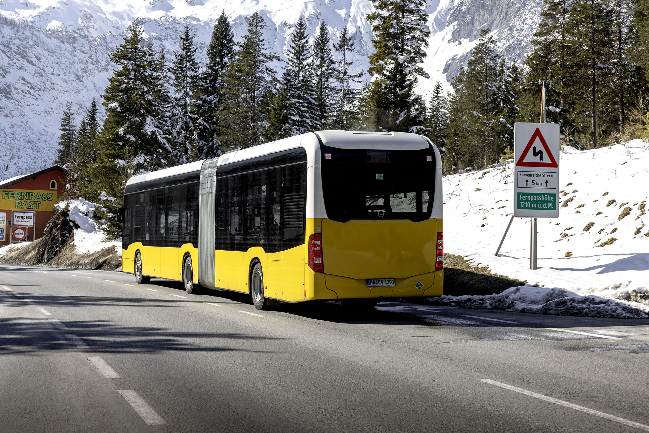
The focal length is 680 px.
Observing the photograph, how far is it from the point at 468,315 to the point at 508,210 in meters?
11.8

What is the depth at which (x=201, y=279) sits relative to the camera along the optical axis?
17047 millimetres

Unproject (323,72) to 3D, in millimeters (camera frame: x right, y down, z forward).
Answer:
(-57, -16183, 76000)

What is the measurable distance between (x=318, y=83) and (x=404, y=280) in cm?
6494

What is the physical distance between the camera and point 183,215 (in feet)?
59.2

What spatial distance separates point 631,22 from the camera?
186 ft

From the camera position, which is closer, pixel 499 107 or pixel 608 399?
pixel 608 399

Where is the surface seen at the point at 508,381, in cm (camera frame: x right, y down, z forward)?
(180, 161, 661)

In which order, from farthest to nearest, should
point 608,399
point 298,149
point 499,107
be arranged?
point 499,107 > point 298,149 > point 608,399

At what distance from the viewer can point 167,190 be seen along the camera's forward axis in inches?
768

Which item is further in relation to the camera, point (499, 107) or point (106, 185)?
point (499, 107)

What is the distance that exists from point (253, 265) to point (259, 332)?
3.58m

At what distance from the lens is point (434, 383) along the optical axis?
21.5 feet

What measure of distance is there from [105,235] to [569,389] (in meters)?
51.6

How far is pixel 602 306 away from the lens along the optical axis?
12.2 m

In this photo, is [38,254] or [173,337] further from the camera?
[38,254]

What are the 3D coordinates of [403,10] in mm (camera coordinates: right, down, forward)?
(5820, -15077, 49594)

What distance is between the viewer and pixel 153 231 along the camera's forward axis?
20.7m

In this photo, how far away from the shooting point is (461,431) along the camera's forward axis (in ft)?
16.1

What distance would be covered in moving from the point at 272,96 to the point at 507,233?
4203 cm

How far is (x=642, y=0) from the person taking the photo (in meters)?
51.2

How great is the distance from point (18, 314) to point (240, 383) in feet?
26.9

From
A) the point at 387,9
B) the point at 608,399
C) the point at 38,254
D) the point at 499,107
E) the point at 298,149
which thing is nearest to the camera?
the point at 608,399
